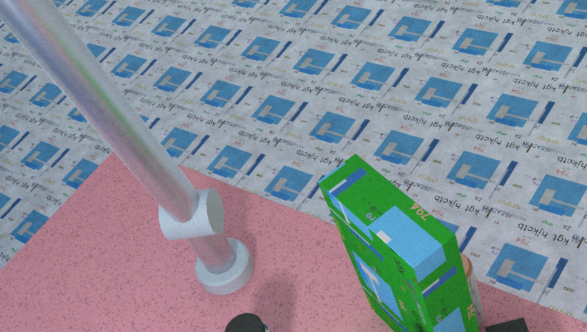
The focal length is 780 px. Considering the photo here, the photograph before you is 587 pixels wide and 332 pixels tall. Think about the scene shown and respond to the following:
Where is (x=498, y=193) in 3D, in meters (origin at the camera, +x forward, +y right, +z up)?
(2.249, 0.587, -0.078)

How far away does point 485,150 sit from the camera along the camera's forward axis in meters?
2.368

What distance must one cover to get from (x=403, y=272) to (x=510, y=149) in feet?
5.070

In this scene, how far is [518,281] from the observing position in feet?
6.703

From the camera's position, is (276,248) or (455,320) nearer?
(455,320)

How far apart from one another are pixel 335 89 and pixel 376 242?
6.136 ft

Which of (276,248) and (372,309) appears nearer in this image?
(372,309)

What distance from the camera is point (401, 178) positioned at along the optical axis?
7.850ft

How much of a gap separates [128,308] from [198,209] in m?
0.279

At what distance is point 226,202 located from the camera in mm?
1430

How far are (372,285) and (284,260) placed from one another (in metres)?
0.251

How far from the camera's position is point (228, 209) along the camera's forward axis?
141.7 centimetres

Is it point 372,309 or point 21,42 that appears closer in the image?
point 21,42

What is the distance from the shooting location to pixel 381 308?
113.0 centimetres

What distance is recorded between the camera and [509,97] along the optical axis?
8.146 feet

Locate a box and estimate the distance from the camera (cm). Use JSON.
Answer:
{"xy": [399, 252], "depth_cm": 87.0}

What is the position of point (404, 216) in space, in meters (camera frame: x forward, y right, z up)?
(0.900, 0.128, -0.058)

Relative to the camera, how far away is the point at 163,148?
1080 millimetres
